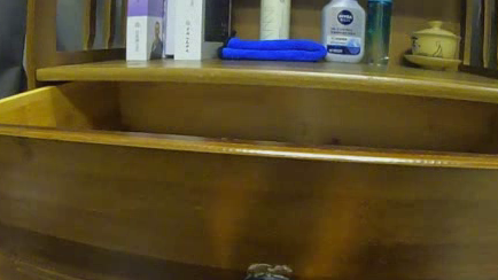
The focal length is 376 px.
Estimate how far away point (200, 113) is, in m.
0.42
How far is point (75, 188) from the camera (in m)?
0.15
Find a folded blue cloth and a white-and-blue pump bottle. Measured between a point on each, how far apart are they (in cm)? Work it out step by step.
Folded blue cloth: pixel (272, 53), depth ≈ 46.3 cm
White-and-blue pump bottle: pixel (342, 24), depth ≈ 49.0 cm
Difference across the image ≈ 11.4 cm
Depth difference = 49.0 - 46.3 = 2.7 cm
Total distance = √(difference across the image² + depth difference²) = √(11.4² + 2.7²) = 11.7 cm
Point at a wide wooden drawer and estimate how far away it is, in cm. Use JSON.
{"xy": [304, 228], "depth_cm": 14.3}
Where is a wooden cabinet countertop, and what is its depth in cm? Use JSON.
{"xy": [316, 78], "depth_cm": 29.4}
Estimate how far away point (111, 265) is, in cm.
16.1
